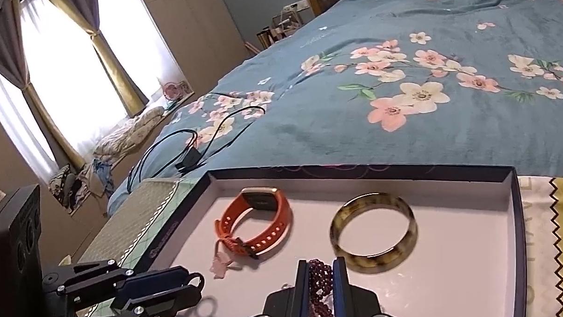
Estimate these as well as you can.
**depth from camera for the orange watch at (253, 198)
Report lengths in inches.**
10.1 inches

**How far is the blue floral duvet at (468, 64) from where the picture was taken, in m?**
0.530 meters

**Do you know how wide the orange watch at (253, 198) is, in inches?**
2.6 inches

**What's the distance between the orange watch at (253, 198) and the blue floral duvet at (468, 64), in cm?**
57.0 centimeters

